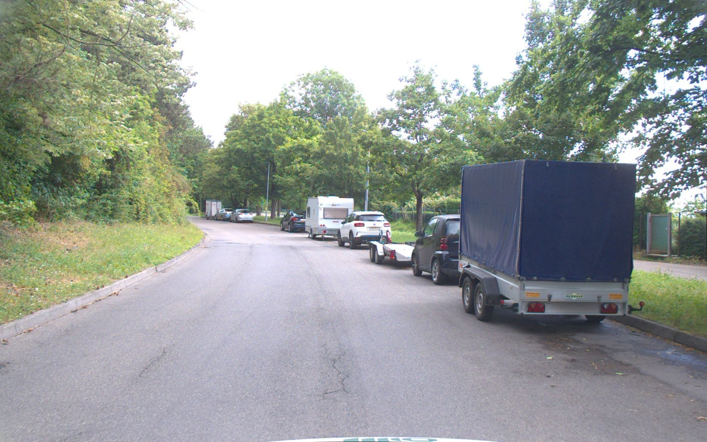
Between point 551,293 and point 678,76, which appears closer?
point 551,293

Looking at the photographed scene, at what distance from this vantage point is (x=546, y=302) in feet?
26.5

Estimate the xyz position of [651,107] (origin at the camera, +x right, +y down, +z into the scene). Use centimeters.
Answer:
(514, -185, 1046)

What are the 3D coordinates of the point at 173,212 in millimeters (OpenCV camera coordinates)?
(-10877, -282, 34834)

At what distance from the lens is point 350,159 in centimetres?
4411

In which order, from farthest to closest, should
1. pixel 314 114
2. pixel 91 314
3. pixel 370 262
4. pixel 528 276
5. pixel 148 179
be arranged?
pixel 314 114
pixel 148 179
pixel 370 262
pixel 91 314
pixel 528 276

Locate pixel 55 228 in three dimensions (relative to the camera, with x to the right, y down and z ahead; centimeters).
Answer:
(-793, 29, 1551)

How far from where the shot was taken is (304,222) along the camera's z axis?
4521cm

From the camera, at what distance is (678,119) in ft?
33.2

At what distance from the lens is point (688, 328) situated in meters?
7.91

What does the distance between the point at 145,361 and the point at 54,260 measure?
6.92 meters

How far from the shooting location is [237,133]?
2656 inches

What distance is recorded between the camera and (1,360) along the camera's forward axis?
21.2 ft

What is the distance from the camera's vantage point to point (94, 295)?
34.1 ft

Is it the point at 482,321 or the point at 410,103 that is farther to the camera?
the point at 410,103

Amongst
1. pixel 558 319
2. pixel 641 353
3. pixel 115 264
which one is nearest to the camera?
pixel 641 353

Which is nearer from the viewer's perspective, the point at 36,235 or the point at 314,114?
the point at 36,235

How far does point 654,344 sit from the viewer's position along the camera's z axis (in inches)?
295

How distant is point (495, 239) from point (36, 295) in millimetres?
7224

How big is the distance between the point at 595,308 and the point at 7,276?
913cm

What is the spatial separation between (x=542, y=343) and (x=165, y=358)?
4.52 metres

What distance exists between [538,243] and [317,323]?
331cm

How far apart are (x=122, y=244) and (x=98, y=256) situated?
3.17 m
